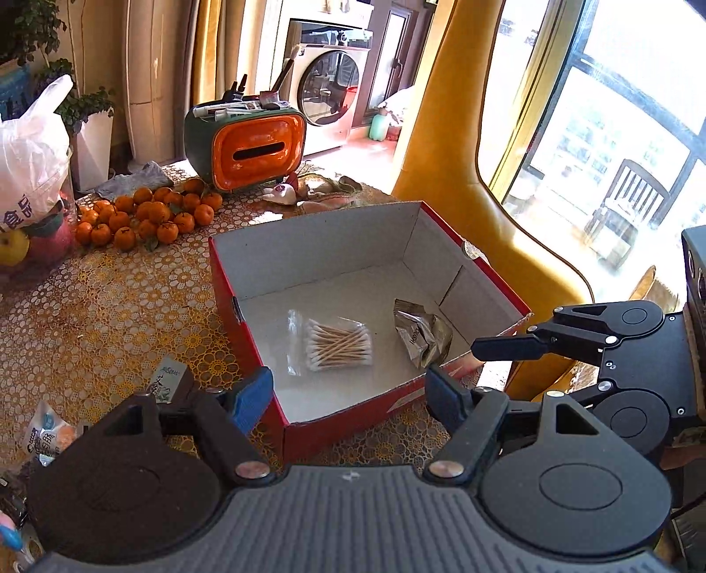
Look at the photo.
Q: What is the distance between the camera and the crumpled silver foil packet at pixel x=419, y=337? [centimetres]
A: 36.0 centimetres
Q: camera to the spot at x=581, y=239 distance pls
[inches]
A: 72.7 inches
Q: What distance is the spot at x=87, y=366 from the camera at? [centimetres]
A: 28.1 centimetres
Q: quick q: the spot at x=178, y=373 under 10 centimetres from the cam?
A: no
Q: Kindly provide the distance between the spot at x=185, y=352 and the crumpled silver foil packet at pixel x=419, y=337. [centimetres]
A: 26.1 centimetres
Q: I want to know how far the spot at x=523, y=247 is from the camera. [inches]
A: 27.3 inches
